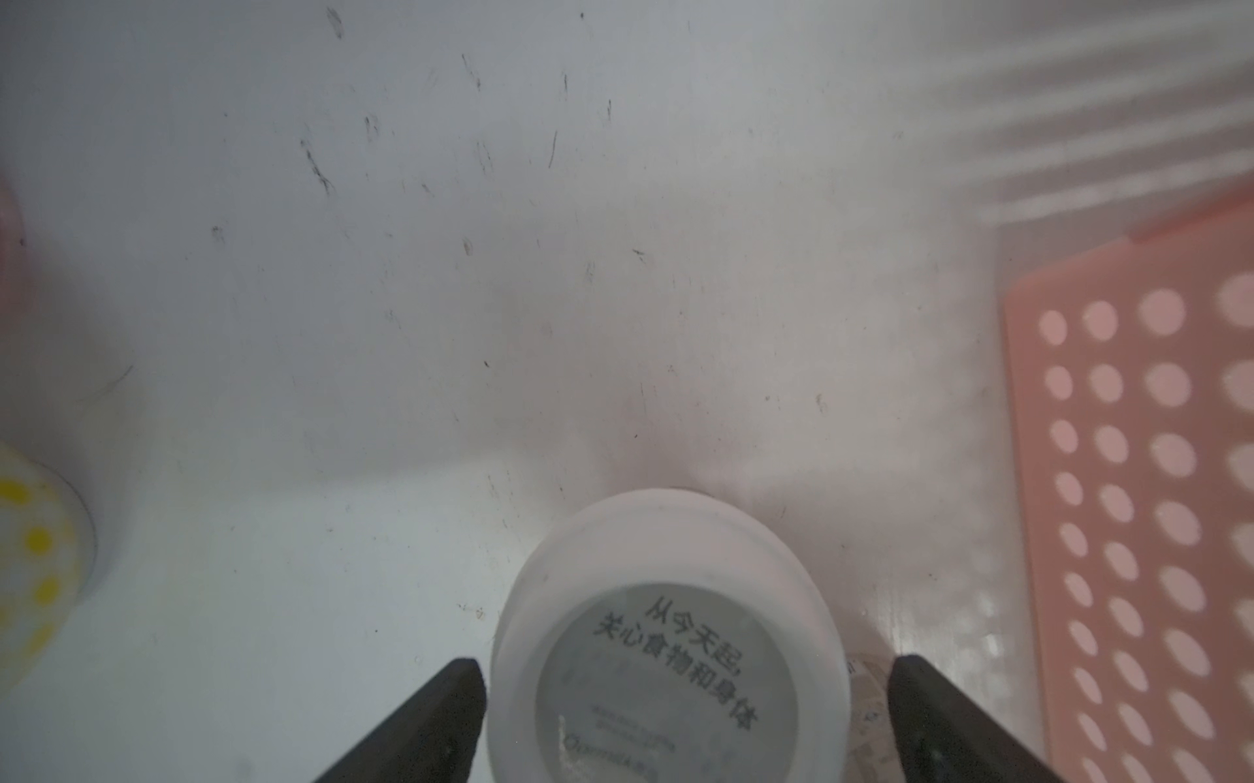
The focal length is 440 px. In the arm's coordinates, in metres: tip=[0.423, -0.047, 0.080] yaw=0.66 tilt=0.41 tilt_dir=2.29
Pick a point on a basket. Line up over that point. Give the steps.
Basket: pixel (1141, 475)
Where the gripper would land: (659, 554)
Offset right in the image: about 0.116 m
Offset up in the image: about 0.035 m
Image right, in the arm's axes = (cos(yaw), sin(yaw)) = (cos(0.66), sin(0.66)) = (0.790, 0.613)
Image up, in the arm's axes = (-sin(yaw), cos(yaw)) = (-0.613, 0.790)
Move = offset right * image right + offset up * image up = 0.116 * (0.790, 0.613) + 0.035 * (-0.613, 0.790) = (0.070, 0.099) m
New position = tip + move = (0.423, -0.047) + (0.070, 0.099) = (0.493, 0.052) m
Length of the move = sqrt(0.070^2 + 0.099^2) = 0.121 m
Lined up already (within 0.02 m)? 0.121 >= 0.02, so no
